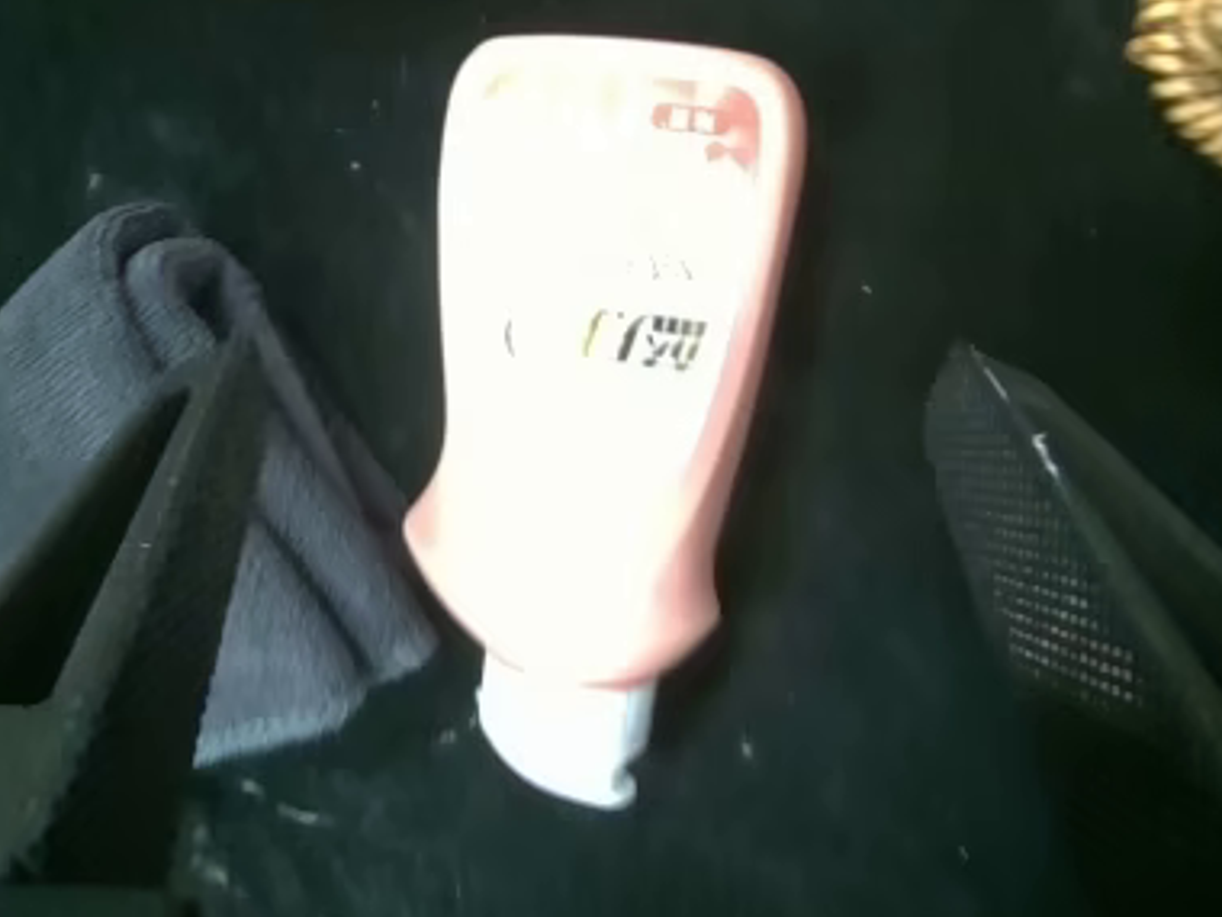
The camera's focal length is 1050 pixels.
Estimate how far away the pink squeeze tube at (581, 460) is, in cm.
16.0
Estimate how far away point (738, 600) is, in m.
0.177
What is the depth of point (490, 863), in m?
0.193
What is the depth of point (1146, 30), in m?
0.152
